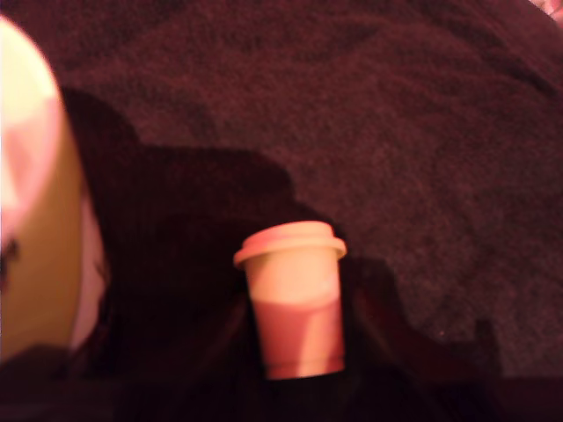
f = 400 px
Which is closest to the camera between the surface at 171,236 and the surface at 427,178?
surface at 171,236
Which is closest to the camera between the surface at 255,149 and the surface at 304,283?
surface at 304,283
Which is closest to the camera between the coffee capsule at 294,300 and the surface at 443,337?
coffee capsule at 294,300
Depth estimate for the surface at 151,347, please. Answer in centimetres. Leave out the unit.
12.2
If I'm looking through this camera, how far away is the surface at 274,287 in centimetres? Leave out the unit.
11.0
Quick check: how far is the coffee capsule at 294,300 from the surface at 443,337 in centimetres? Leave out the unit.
6.6
